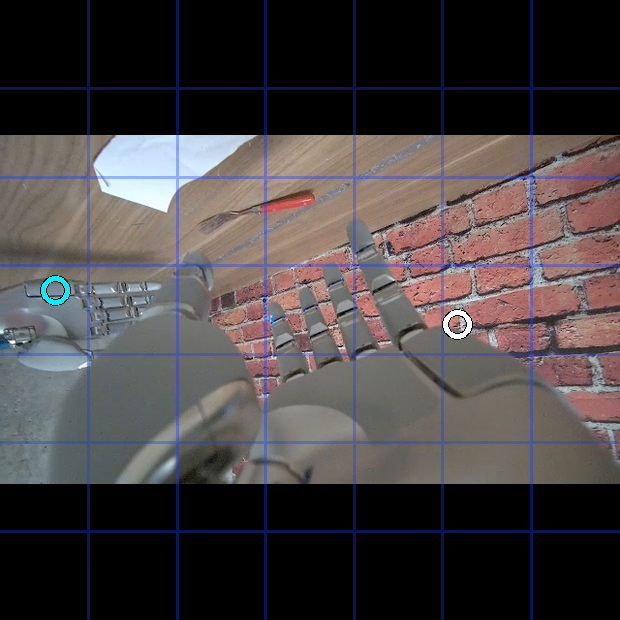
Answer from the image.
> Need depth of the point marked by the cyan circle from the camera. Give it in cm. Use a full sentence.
The camera's distance to the point marked by the cyan circle comes out to 30.7 cm.
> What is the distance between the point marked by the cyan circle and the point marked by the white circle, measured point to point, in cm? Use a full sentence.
From the point marked by the cyan circle to the point marked by the white circle it is 75.4 cm.
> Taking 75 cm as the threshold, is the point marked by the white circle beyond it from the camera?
no
